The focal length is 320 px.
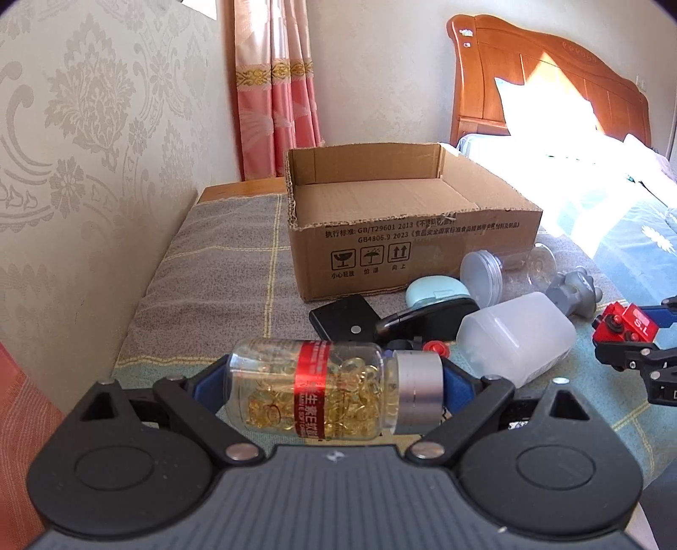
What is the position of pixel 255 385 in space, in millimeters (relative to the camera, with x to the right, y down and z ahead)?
(-31, 40, 117)

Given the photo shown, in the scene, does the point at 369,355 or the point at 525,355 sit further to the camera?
the point at 525,355

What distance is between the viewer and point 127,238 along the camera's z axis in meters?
0.273

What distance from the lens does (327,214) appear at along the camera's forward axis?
1.233 ft

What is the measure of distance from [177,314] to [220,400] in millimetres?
177

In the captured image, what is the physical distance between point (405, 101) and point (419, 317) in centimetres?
143.5

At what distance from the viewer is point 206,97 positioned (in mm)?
530

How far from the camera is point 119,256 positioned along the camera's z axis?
0.836ft

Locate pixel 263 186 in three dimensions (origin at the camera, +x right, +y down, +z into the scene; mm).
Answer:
(-116, -161, 494)

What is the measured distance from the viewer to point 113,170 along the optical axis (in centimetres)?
23.8

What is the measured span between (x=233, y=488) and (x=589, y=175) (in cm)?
149.1

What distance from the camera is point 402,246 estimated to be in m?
0.258

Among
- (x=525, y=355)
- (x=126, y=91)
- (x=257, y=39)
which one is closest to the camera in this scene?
(x=525, y=355)

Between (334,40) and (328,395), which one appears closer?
(328,395)

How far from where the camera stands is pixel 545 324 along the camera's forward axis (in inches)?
7.78

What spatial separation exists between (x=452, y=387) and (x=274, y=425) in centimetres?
7.2

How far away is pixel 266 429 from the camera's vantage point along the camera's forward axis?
115 millimetres

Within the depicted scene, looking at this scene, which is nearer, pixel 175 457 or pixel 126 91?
pixel 175 457

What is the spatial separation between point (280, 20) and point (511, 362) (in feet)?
3.010

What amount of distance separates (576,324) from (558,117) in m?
1.489

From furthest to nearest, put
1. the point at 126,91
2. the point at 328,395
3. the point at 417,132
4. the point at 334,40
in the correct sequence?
the point at 417,132 → the point at 334,40 → the point at 126,91 → the point at 328,395

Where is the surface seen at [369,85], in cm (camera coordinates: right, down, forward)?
(15.9, -91.4, 123.9)

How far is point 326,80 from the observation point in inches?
47.31
